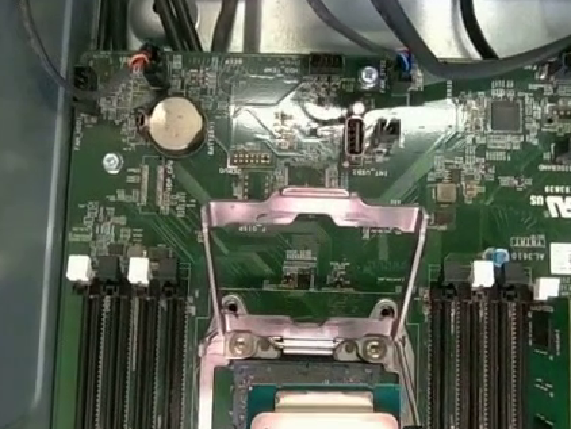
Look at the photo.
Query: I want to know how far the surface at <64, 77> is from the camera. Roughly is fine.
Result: About 8 in from the camera.
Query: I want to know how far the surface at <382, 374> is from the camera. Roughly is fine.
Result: About 7 in from the camera.
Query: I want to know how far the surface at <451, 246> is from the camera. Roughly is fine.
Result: About 8 in from the camera.
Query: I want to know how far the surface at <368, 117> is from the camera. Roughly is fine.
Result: About 8 in from the camera.
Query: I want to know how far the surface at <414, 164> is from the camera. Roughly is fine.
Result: About 8 in from the camera.
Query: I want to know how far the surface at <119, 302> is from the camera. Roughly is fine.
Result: About 7 in from the camera.
